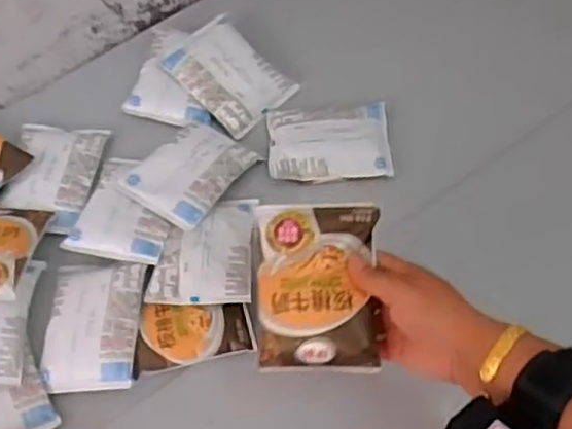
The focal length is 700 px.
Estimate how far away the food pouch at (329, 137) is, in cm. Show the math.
Endpoints: (268, 149), (389, 139)
Real size: about 13.2 cm
Size in the image = sqrt((389 - 268)^2 + (149 - 139)^2) = 121 px
Distance from the camera = focal length * real size / size in the image = 700 * 13.2 / 121 = 76.4 cm
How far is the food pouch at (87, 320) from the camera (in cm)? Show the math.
Endpoints: (91, 265), (91, 392)
Real size: about 12.1 cm
Size in the image = 392 - 265 = 127 px
Distance from the camera = focal length * real size / size in the image = 700 * 12.1 / 127 = 66.7 cm
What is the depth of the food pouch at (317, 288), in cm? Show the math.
Endpoints: (317, 204), (317, 368)
Real size: about 12.7 cm
Size in the image = 368 - 204 = 164 px
Distance from the camera = focal length * real size / size in the image = 700 * 12.7 / 164 = 54.2 cm
